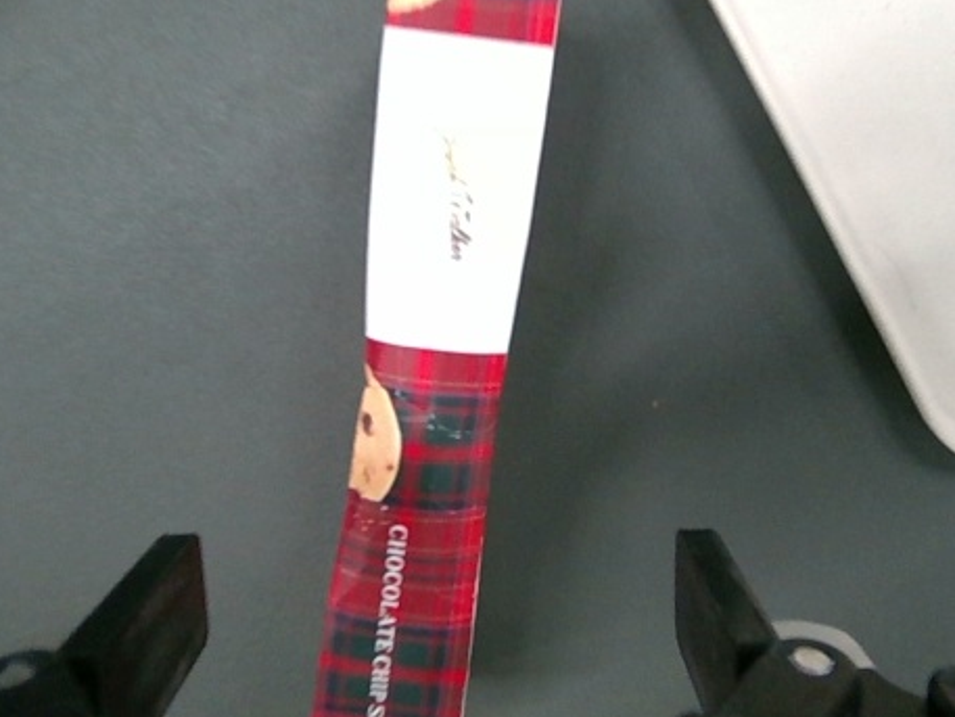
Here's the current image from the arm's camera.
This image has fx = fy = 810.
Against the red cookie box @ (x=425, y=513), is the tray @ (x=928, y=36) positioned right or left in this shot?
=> right
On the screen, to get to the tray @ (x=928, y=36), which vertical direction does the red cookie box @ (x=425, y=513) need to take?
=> up
